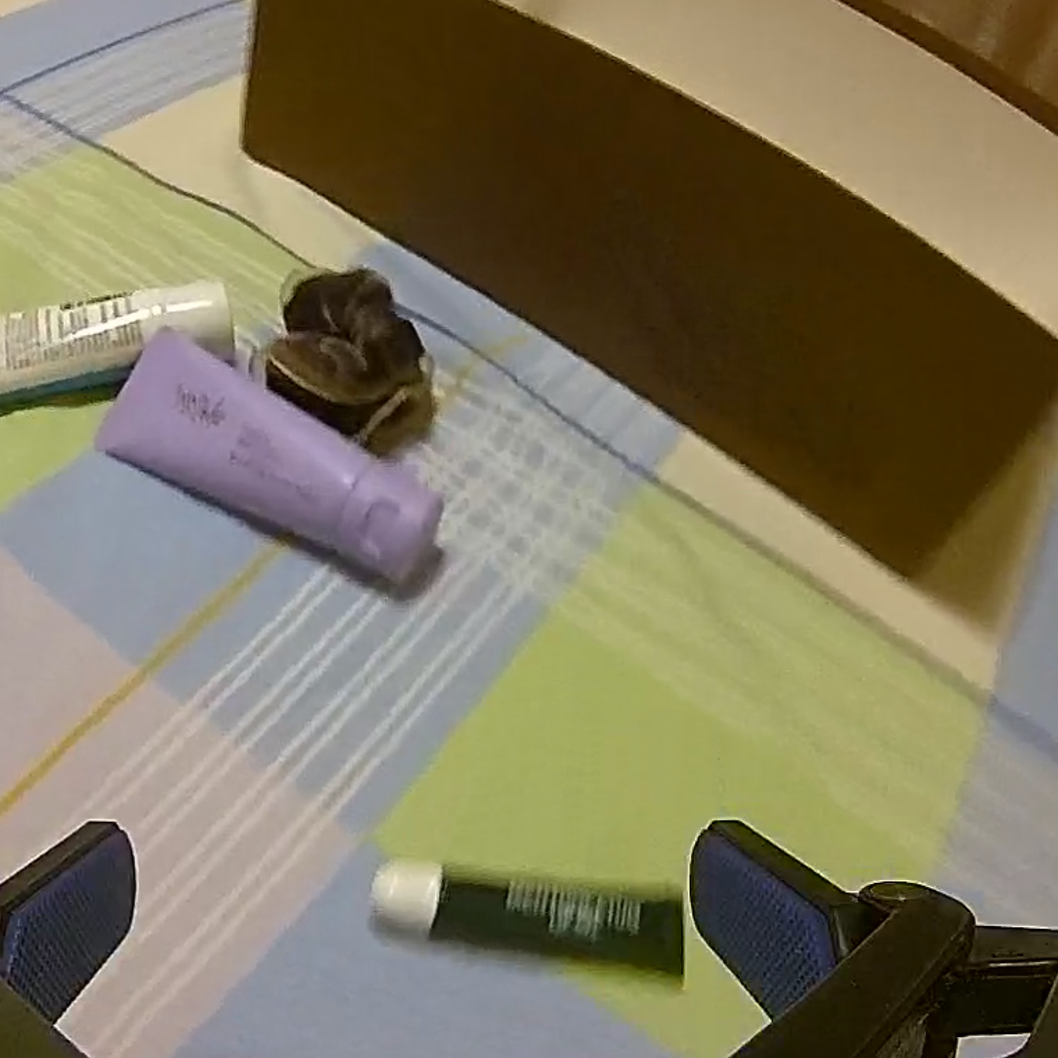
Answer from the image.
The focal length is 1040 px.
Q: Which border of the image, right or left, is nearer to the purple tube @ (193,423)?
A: Left.
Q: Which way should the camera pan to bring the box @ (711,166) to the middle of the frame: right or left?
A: Right.
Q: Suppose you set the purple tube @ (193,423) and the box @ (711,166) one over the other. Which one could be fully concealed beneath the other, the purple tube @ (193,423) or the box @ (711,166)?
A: The purple tube.
